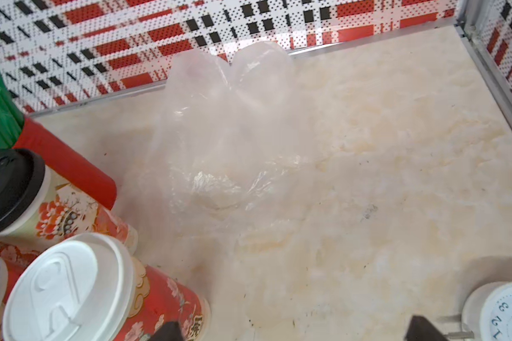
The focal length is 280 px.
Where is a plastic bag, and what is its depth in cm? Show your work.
Position in the image: (233, 134)
Edge pixels: (151, 146), (313, 127)
Span in pixels = sqrt((313 - 151)^2 + (146 - 127)^2) = 163 px
Actual span: about 28.6 cm
Depth = focal length * actual span / span in pixels = 280 * 28.6 / 163 = 49.1 cm
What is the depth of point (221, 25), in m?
0.545
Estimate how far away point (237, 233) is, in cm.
38.9
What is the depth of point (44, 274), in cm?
20.0
